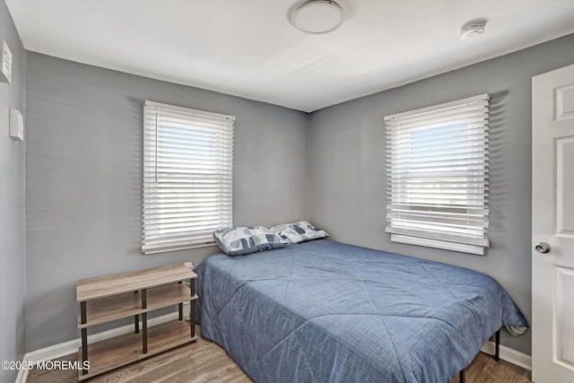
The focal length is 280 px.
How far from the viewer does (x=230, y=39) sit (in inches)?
76.6

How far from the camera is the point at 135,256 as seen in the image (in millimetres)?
2543

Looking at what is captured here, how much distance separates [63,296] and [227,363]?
1424mm

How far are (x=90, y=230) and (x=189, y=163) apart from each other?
1.03 m

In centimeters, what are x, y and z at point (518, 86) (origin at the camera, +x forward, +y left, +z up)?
(209, -175, 79)

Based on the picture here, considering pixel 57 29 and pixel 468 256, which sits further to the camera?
pixel 468 256

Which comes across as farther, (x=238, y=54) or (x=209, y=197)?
(x=209, y=197)

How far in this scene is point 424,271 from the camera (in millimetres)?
2246

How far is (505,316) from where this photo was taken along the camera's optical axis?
2.03m

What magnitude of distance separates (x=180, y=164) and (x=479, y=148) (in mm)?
2678

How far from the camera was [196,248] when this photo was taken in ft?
9.45

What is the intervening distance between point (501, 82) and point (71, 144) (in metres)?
3.47

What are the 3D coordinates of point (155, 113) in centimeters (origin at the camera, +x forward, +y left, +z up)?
(261, 124, 73)

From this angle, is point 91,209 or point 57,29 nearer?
point 57,29

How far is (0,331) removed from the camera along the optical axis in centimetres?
144

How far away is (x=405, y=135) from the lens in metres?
2.77

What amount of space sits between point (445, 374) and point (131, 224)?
255cm

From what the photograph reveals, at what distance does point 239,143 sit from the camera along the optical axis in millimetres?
3211

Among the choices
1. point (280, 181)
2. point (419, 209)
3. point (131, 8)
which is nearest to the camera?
point (131, 8)

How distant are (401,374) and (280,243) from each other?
1.97m

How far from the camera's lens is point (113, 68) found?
2.40m

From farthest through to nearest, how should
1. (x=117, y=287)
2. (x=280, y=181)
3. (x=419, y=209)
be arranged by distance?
(x=280, y=181), (x=419, y=209), (x=117, y=287)

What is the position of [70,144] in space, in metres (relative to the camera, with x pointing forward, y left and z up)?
(2.25, 1.76, 0.38)
